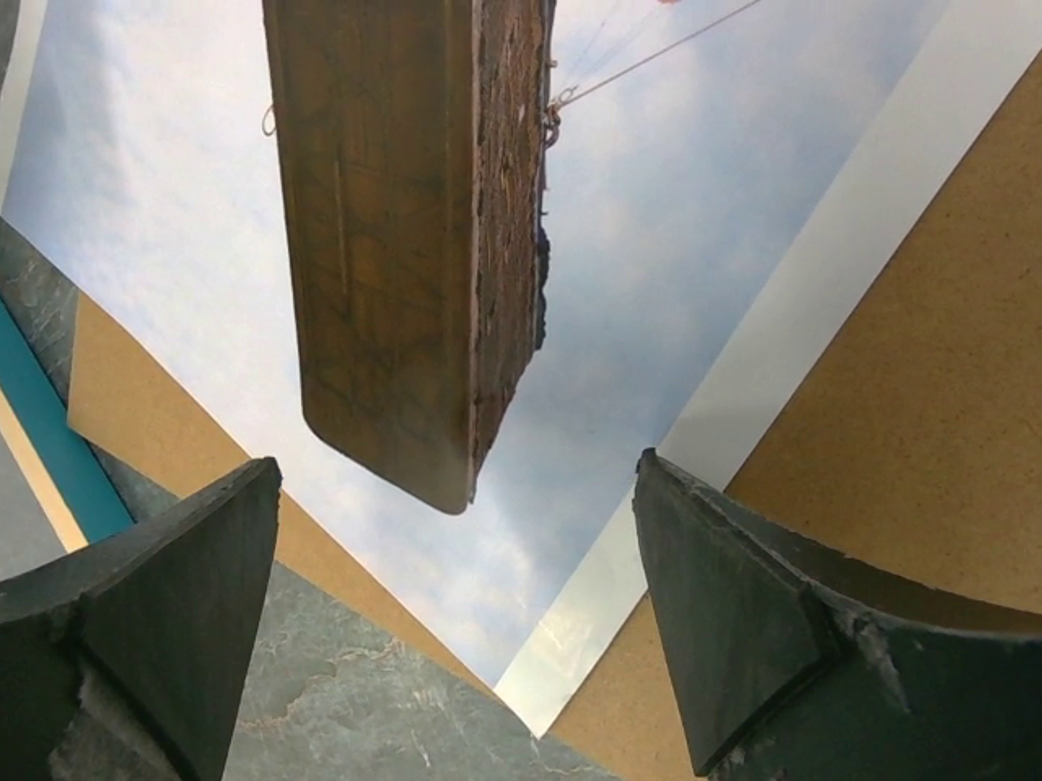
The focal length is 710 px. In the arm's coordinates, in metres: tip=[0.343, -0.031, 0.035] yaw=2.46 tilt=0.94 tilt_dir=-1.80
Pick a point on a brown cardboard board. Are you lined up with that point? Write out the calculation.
Brown cardboard board: pixel (953, 456)
Going straight down, the gripper lands at: (516, 453)
Gap right in the image ≈ 0.089 m
Gap up in the image ≈ 0.006 m
Image right, in the arm's axes = (cos(yaw), sin(yaw)) = (cos(2.46), sin(2.46)) = (-0.777, 0.630)
Image up, in the arm's axes = (-sin(yaw), cos(yaw)) = (-0.630, -0.777)
Move = gap right × image right + gap up × image up = 0.089 × (-0.777, 0.630) + 0.006 × (-0.630, -0.777) = (-0.073, 0.051) m
New position = tip + move = (0.343, -0.031) + (-0.073, 0.051) = (0.270, 0.020) m
Length of the move = √((-0.073)² + 0.051²) = 0.089 m
Lined up (within 0.02 m)? 0.089 ≥ 0.02, so no
